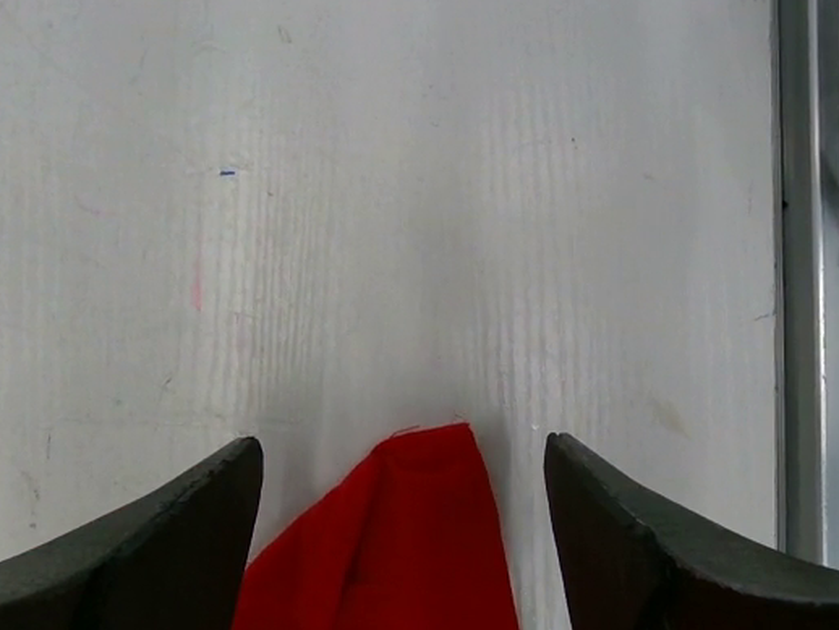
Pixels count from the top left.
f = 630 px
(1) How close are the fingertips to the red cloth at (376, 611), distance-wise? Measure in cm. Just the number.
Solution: 5.7
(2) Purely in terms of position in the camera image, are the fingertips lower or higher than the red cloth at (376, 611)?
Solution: higher
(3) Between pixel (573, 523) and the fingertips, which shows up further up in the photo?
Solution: the fingertips
